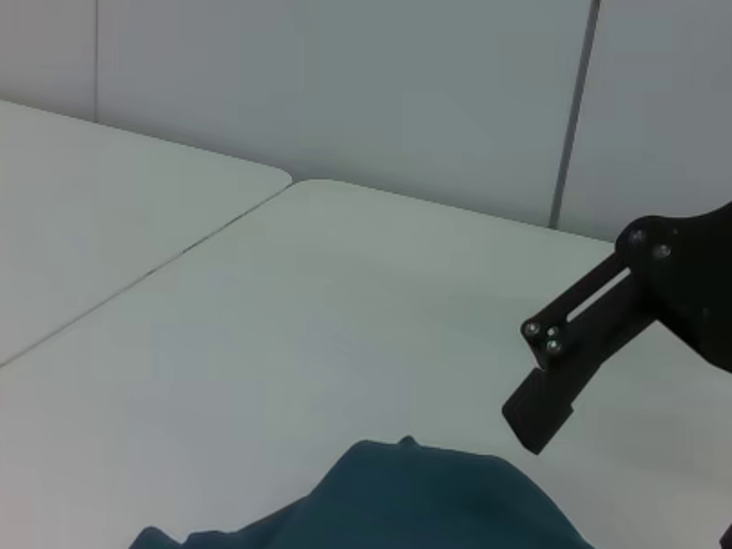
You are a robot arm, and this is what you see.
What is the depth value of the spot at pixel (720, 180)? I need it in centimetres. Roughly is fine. Maybe 75 centimetres.
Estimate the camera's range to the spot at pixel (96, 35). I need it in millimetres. I'd say 879 millimetres.
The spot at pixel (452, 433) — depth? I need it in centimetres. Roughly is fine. Roughly 53 centimetres.
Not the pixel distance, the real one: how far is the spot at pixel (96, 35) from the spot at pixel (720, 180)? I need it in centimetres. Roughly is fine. About 49 centimetres, straight-line.
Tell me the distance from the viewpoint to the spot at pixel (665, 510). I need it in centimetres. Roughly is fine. It's roughly 49 centimetres from the lens.
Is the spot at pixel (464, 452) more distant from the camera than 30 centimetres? yes
